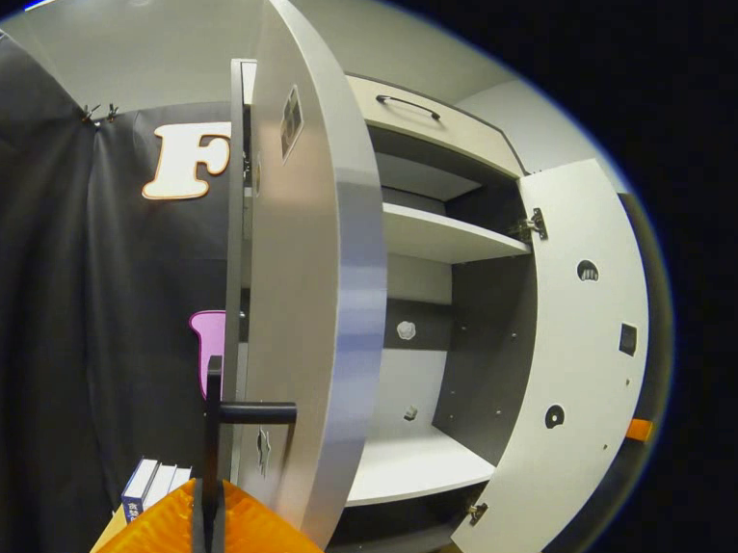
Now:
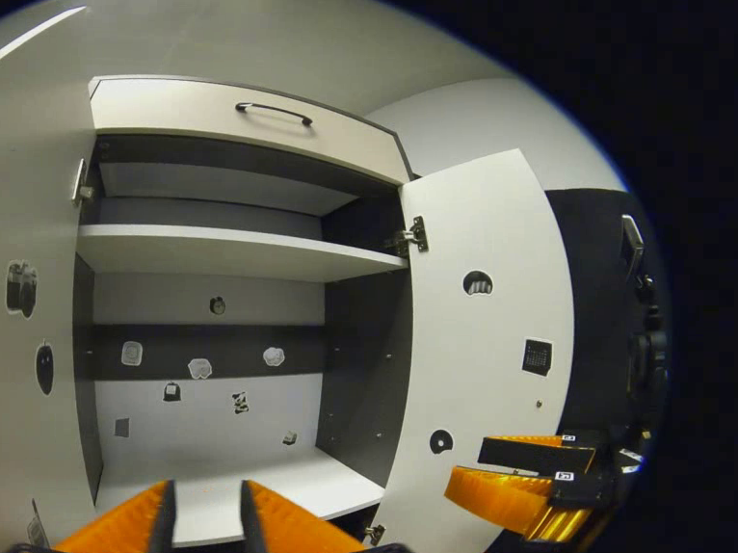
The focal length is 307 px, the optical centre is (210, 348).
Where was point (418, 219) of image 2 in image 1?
[537, 210]
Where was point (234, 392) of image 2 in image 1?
hidden
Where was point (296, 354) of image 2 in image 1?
[425, 330]
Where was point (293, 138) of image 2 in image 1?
[429, 129]
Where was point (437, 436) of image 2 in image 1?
[552, 412]
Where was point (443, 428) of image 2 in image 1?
[558, 403]
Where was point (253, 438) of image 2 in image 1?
[379, 412]
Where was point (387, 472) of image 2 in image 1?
[502, 448]
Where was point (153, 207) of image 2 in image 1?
hidden
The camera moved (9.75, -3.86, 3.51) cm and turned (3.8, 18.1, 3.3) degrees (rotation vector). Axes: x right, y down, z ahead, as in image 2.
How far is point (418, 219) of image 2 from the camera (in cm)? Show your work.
Match in image 1: (537, 210)
Lens distortion: too large to triangulate
Depth by eye ≈ 35.1 cm
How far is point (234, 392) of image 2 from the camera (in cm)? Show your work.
Match in image 1: hidden, so can't triangulate
Depth by eye ≈ 62.9 cm
